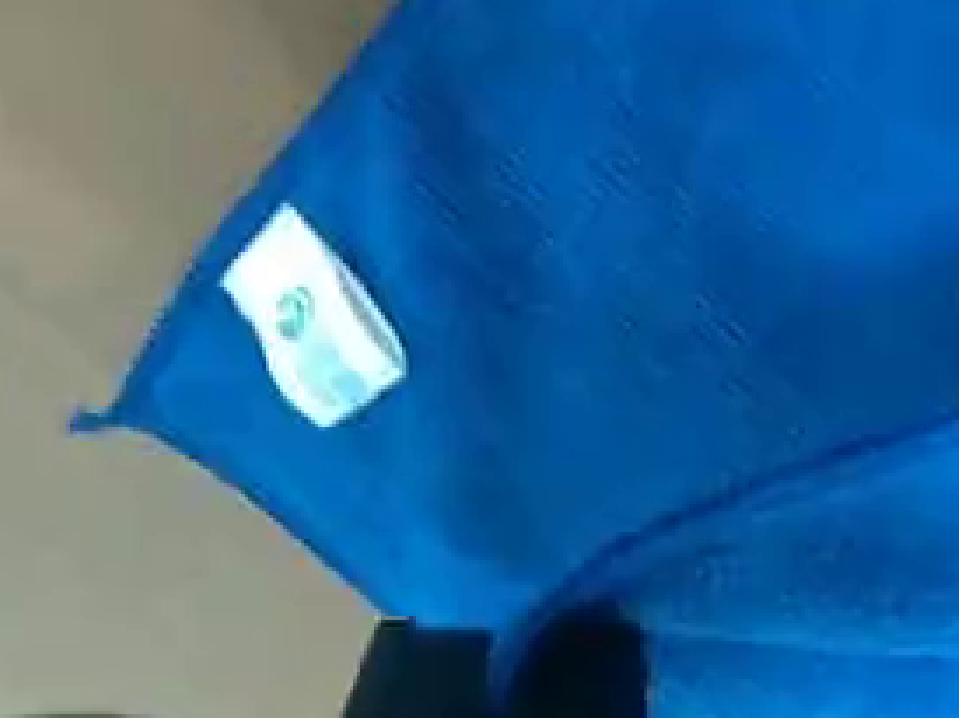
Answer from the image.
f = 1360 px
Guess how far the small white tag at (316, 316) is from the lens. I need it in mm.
238 mm

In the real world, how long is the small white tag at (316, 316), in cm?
3.5 cm

